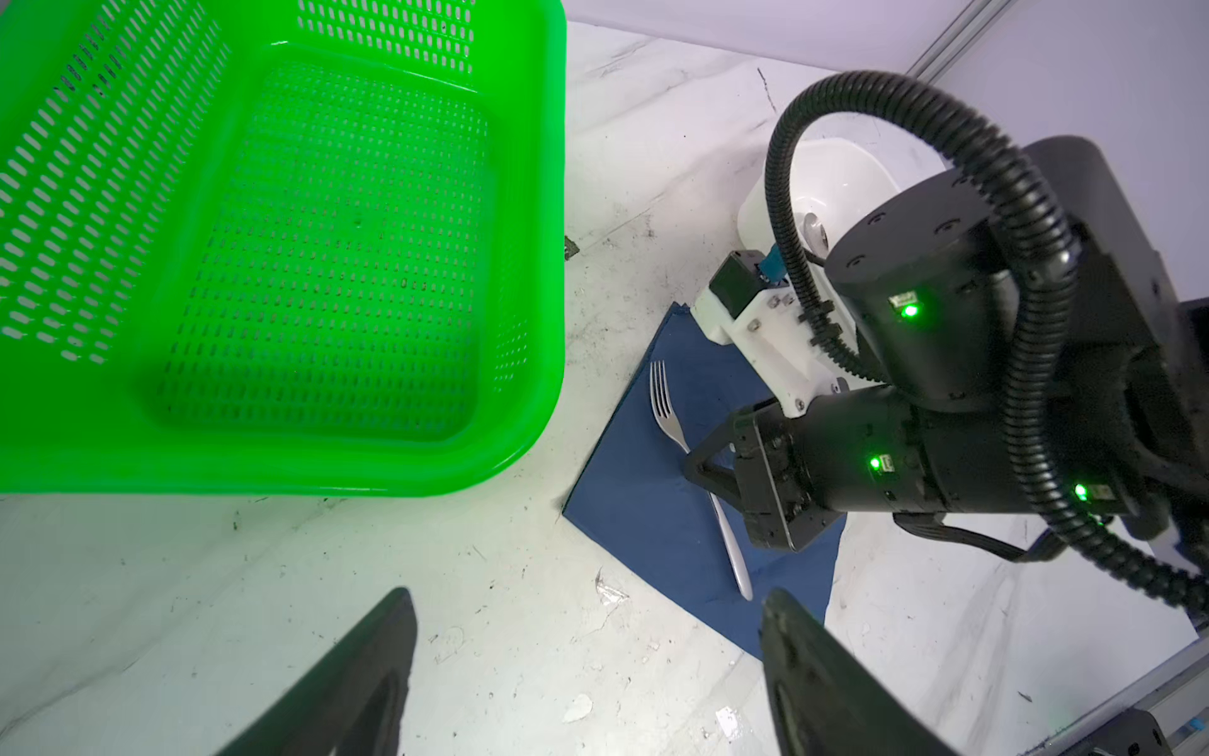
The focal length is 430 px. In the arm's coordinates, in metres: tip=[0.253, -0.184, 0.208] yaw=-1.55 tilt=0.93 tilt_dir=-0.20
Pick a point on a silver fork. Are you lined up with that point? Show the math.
Silver fork: at (661, 397)
Spot straight below the gripper: (503, 597)
Error right in the image ~ 0.111 m
Error up in the image ~ 0.130 m
Image right, in the arm's axes = (cos(yaw), sin(yaw)) = (cos(-1.55), sin(-1.55)) = (0.021, -1.000)
Image up, in the arm's axes = (-sin(yaw), cos(yaw)) = (1.000, 0.021)
Move = error right * image right + error up * image up = 0.111 * (0.021, -1.000) + 0.130 * (1.000, 0.021) = (0.132, -0.108) m
New position = tip + move = (0.253, -0.184) + (0.132, -0.108) = (0.385, -0.292) m
Length of the move = sqrt(0.132**2 + (-0.108)**2) = 0.171 m
Lined up (within 0.02 m)? 0.171 >= 0.02, so no
